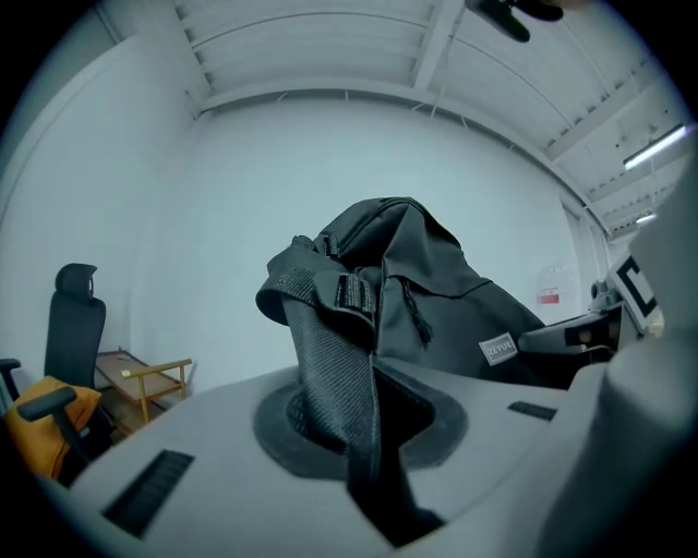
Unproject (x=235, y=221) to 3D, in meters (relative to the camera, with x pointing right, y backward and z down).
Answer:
(-0.612, -0.737, -0.296)

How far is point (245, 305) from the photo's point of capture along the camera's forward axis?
0.679 metres

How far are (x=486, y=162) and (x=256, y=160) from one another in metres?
1.733

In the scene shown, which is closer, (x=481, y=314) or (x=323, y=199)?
(x=481, y=314)

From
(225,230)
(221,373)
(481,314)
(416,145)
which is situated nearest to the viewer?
(481,314)

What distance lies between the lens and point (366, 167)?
2.768ft

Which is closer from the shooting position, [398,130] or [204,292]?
[204,292]

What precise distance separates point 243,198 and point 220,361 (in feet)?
2.796

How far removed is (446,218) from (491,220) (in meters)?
0.388

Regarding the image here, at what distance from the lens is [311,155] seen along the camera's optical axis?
0.834m

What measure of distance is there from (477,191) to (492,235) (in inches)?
13.18

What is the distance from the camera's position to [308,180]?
31.60 inches

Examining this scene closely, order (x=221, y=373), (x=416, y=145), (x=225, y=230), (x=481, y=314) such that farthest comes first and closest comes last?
(x=416, y=145)
(x=225, y=230)
(x=221, y=373)
(x=481, y=314)

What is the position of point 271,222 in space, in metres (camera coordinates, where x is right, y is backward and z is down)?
(-0.400, -0.749, -0.274)

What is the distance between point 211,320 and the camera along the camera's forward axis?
2.136 ft

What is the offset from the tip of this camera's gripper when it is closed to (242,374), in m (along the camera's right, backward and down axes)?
(-0.519, -0.516, 0.401)

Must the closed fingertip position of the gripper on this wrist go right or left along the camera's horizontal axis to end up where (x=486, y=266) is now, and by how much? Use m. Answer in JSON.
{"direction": "right", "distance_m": 0.786}

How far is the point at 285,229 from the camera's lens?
0.749 m

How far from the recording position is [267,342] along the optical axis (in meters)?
0.662

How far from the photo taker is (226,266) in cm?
69.9

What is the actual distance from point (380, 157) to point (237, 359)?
1342 millimetres

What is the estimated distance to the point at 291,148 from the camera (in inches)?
32.88

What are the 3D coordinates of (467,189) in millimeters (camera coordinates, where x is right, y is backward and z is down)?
(771, -888, -594)

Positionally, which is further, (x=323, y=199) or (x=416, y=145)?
(x=416, y=145)

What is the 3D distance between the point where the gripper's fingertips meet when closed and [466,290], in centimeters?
16.2

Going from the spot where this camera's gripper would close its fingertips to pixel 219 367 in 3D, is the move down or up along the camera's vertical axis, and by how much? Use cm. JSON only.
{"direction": "down", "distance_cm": 38.7}

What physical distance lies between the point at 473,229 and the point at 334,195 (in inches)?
32.91
